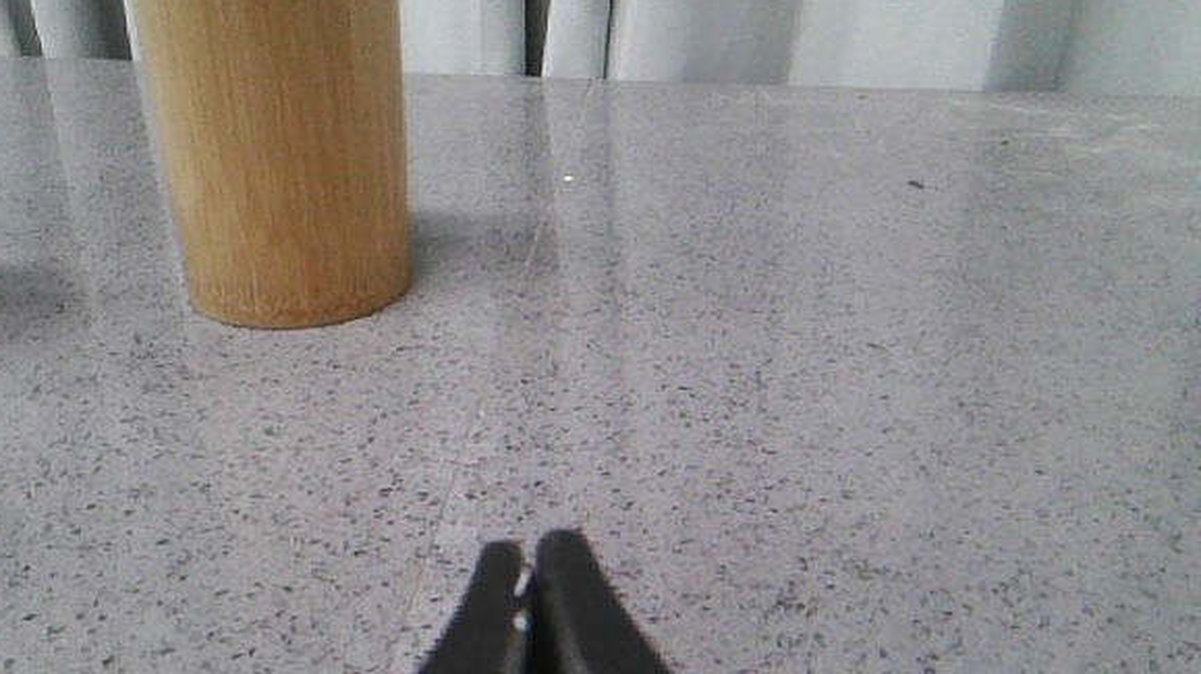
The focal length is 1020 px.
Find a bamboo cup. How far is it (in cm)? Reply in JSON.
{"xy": [268, 7], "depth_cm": 29.1}
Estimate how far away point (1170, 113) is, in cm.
58.4
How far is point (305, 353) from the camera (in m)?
0.324
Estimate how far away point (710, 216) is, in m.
0.437
